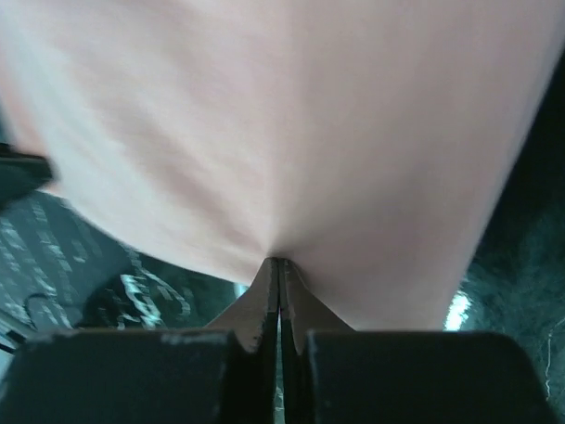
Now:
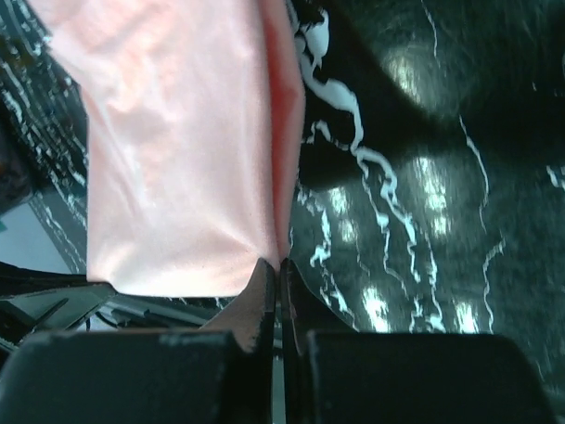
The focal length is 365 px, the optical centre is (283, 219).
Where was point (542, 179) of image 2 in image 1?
out of view
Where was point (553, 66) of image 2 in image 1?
out of view
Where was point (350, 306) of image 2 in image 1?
out of view
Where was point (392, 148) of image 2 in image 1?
out of view
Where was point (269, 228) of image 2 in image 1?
moved
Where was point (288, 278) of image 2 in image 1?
on the gripper
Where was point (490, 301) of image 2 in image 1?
out of view
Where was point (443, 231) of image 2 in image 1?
out of view
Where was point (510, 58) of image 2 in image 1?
out of view
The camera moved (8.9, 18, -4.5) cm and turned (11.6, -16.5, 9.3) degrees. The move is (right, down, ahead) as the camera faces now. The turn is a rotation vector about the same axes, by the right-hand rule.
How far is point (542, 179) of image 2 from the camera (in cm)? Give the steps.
Match in image 1: out of view, so can't triangulate
Estimated depth ≈ 14.3 cm
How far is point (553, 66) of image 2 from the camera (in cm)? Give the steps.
Match in image 1: out of view, so can't triangulate
Estimated depth ≈ 12.4 cm
